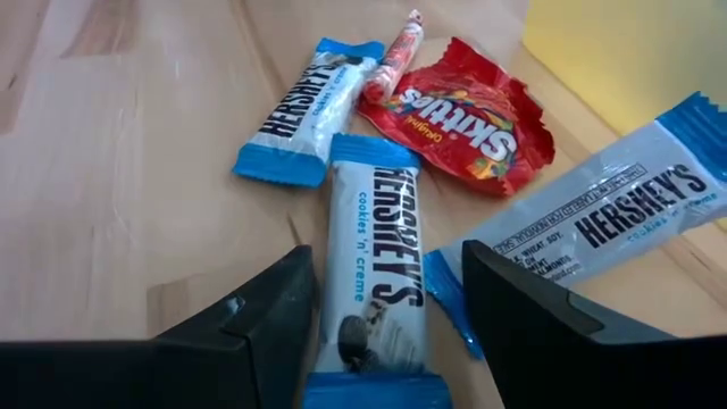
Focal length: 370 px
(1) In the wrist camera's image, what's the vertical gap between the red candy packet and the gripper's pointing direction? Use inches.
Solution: 1.4 up
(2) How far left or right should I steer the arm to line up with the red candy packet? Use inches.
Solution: 1.2 right
